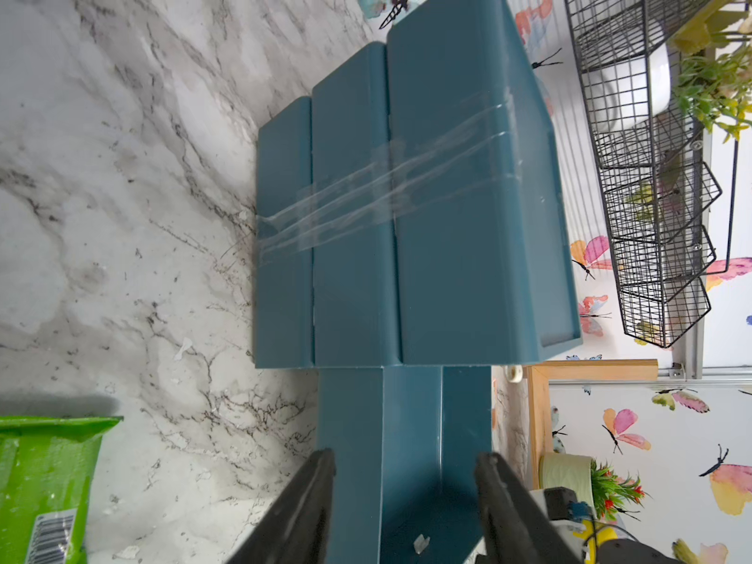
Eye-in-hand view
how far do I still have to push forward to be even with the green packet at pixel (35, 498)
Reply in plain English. Only counting the approach direction, the green packet at pixel (35, 498) is forward of the fingertip plane by 30 mm.
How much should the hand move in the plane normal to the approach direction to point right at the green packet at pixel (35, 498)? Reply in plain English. The alignment correction needed for the green packet at pixel (35, 498) in the tool frame is 176 mm left and 63 mm down.
